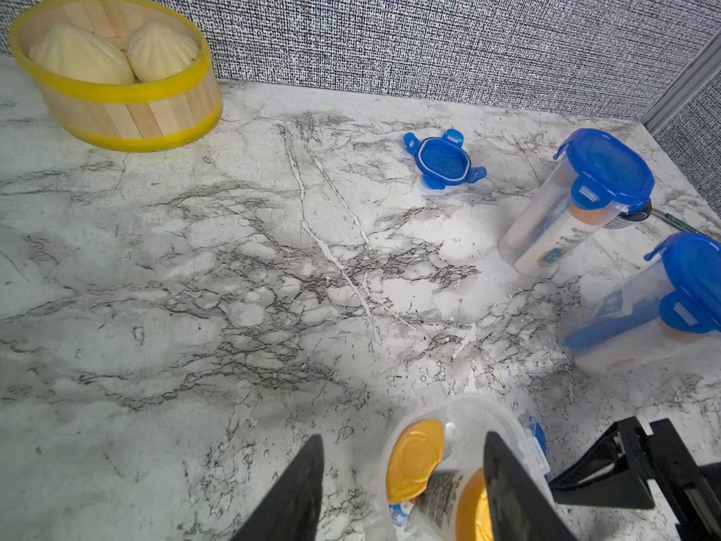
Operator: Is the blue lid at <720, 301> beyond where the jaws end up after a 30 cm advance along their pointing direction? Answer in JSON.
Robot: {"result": false}
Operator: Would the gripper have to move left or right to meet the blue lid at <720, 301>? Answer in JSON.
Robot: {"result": "right"}
